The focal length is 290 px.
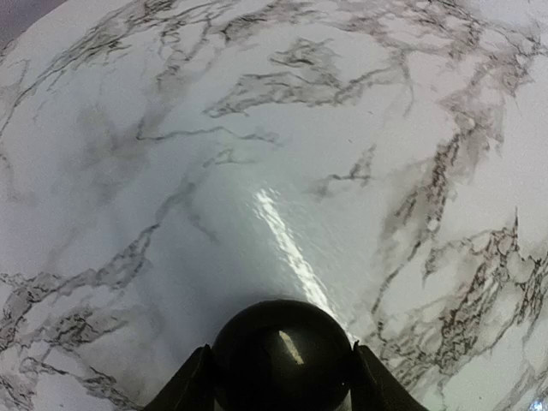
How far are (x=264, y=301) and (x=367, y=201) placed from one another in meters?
0.06

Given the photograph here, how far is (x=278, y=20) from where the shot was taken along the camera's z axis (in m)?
0.13

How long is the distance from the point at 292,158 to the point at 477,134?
103 mm

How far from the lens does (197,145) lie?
11.4cm

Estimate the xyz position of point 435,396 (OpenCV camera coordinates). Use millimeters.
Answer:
(70, 83, 99)

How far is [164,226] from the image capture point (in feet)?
0.35

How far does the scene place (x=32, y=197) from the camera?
0.342 ft

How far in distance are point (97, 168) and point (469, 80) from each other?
20.3cm

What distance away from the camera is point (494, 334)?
106 millimetres

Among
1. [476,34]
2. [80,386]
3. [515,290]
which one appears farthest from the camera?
[476,34]

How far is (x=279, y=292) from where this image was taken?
0.10 m

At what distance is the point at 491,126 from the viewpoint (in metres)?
0.13

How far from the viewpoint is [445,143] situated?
4.83 inches

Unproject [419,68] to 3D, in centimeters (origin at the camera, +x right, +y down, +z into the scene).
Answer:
(7.6, -7.7, 13.1)

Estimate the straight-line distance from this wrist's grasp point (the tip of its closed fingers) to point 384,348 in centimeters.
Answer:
4.3

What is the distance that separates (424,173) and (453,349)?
0.08 meters

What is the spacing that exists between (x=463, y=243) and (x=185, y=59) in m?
0.16

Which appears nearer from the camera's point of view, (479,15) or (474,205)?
(474,205)

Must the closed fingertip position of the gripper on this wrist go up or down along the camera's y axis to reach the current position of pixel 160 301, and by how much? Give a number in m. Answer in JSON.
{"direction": "up", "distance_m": 0.018}

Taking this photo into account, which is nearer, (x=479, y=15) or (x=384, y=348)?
(x=384, y=348)

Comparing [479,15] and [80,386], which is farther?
[479,15]

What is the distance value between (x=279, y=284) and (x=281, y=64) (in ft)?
0.32

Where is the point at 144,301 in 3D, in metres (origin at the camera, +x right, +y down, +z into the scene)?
(-0.052, 0.035, 0.100)

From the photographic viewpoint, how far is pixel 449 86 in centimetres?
13.1

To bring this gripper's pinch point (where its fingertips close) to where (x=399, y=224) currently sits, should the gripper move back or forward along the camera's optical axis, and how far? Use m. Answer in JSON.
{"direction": "forward", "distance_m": 0.020}

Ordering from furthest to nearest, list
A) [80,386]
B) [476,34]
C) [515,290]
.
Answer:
[476,34] > [515,290] > [80,386]

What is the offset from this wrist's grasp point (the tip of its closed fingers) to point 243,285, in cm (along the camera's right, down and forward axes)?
(-1.4, -2.6, 1.2)
